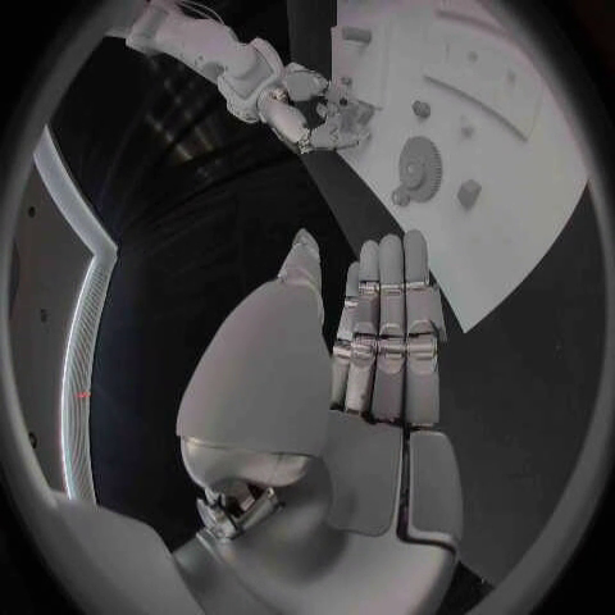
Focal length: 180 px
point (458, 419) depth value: 18 centimeters
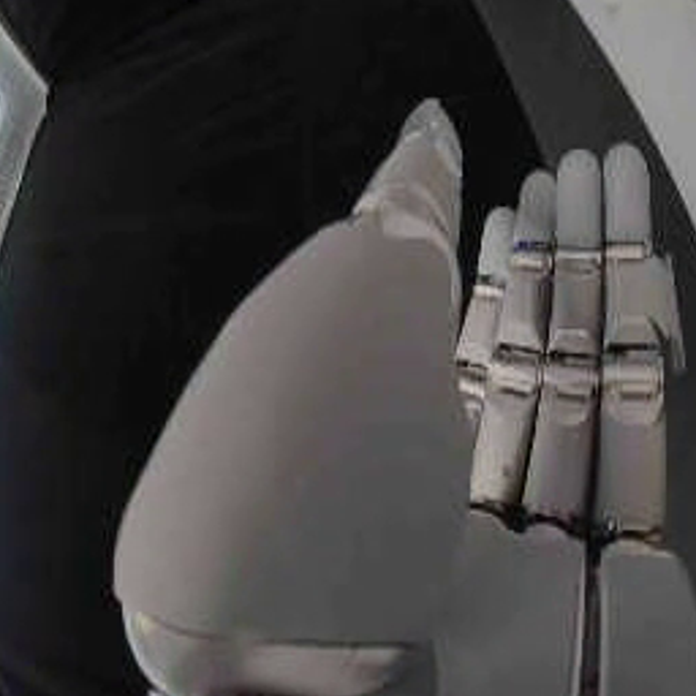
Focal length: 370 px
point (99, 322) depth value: 83 centimeters
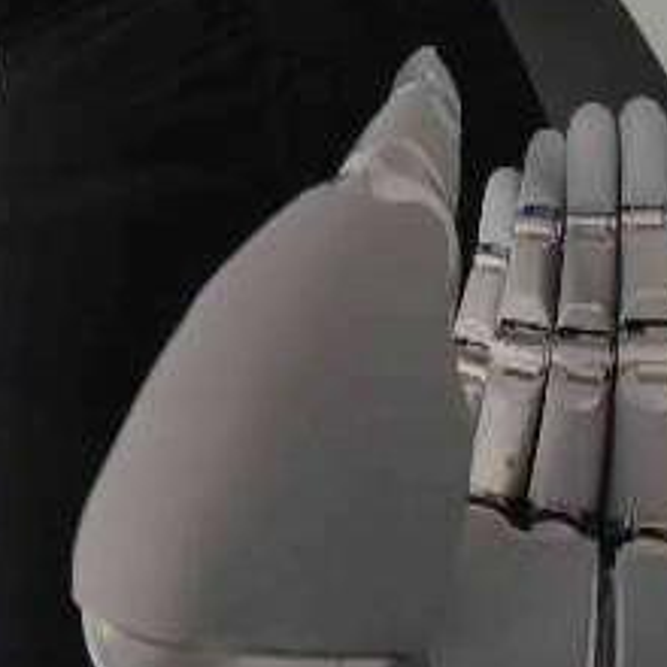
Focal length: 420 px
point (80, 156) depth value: 91 centimeters
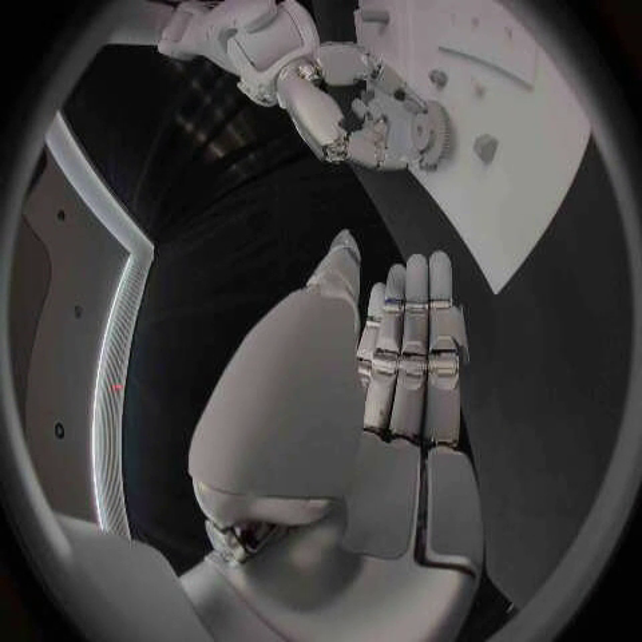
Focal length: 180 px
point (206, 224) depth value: 109 centimeters
